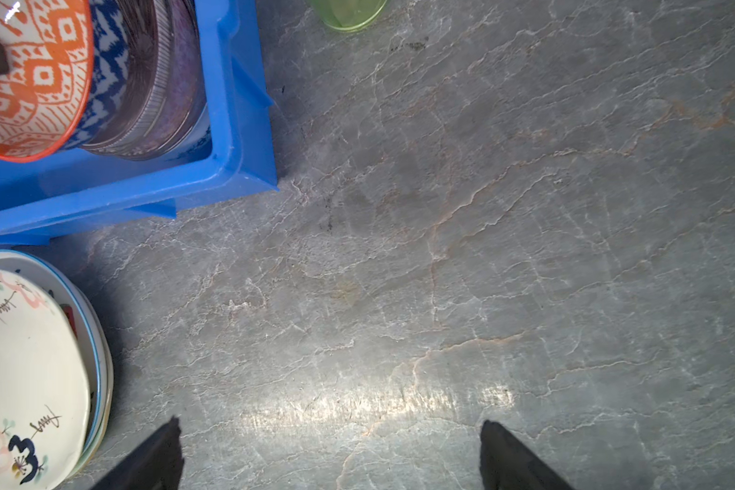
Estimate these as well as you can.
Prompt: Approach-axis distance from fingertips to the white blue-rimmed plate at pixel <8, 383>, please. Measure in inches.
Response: 6.5

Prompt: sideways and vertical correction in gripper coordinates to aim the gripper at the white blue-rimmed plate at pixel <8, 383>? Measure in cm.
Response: left: 30.9, down: 14.9

